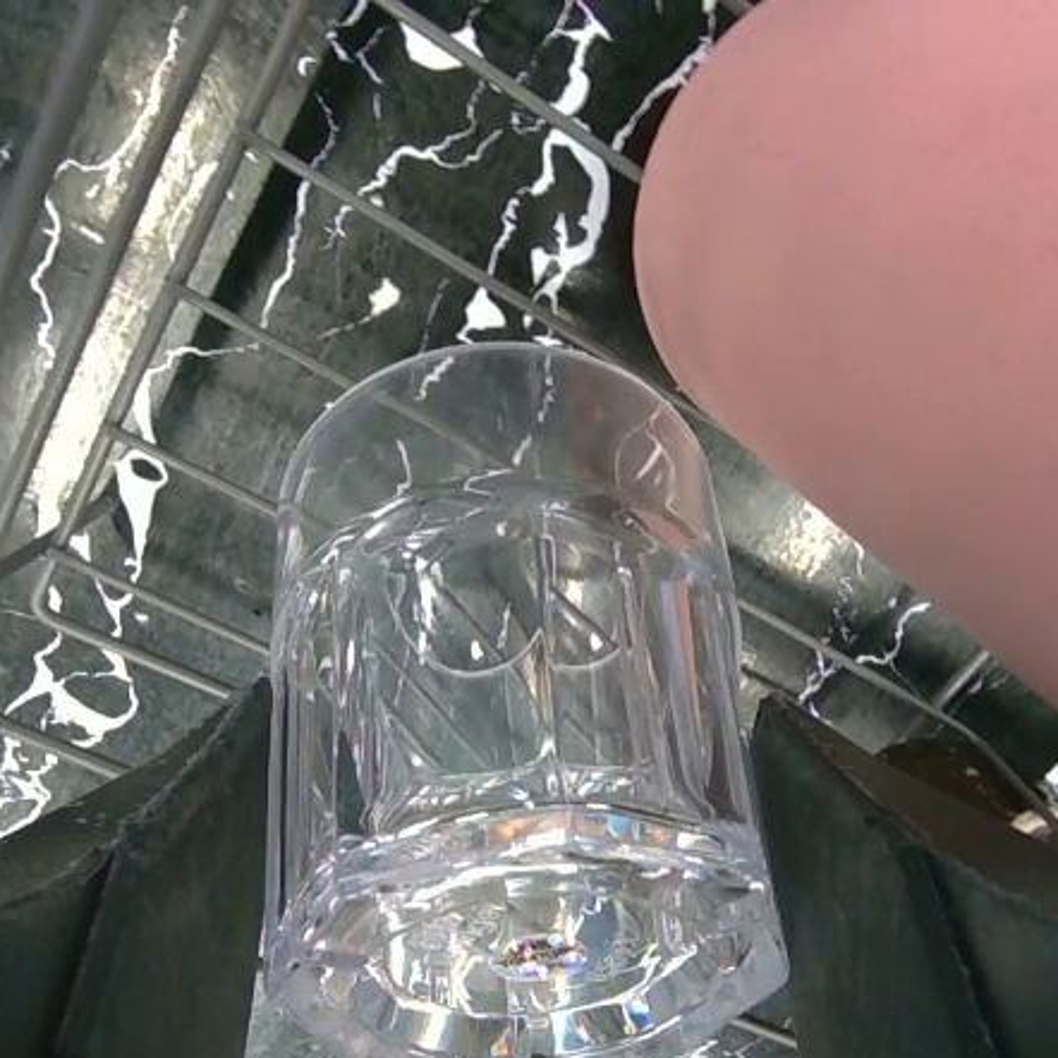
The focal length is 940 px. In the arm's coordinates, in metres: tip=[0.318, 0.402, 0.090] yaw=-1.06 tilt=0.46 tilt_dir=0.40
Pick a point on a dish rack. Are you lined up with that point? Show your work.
Dish rack: pixel (125, 444)
Going straight down, the gripper lands at: (525, 706)
Error right in the picture ~ -0.084 m
Error up in the picture ~ 0.025 m
Picture right, in the arm's axes = (cos(yaw), sin(yaw)) = (cos(-1.06), sin(-1.06)) = (0.489, -0.872)
Picture up, in the arm's axes = (-sin(yaw), cos(yaw)) = (0.872, 0.489)
Move = error right * picture right + error up * picture up = -0.084 * (0.489, -0.872) + 0.025 * (0.872, 0.489) = (-0.019, 0.085) m
New position = tip + move = (0.318, 0.402) + (-0.019, 0.085) = (0.299, 0.487) m
Distance to move = sqrt((-0.019)**2 + 0.085**2) = 0.087 m
Lined up (within 0.02 m)? 0.087 >= 0.02, so no
